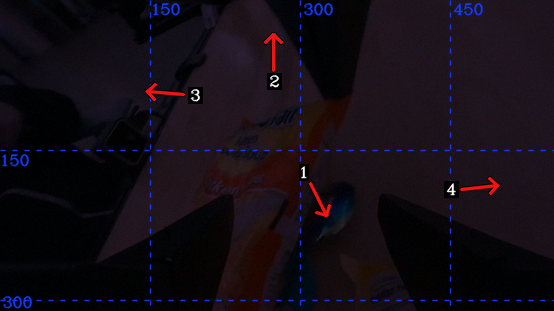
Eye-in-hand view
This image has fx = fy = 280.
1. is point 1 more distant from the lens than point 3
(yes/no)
no
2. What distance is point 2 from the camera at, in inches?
roughly 15.4 inches
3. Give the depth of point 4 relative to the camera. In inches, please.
roughly 5.9 inches
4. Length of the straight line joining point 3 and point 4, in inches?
roughly 109.6 inches
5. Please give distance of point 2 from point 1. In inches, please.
roughly 12.2 inches
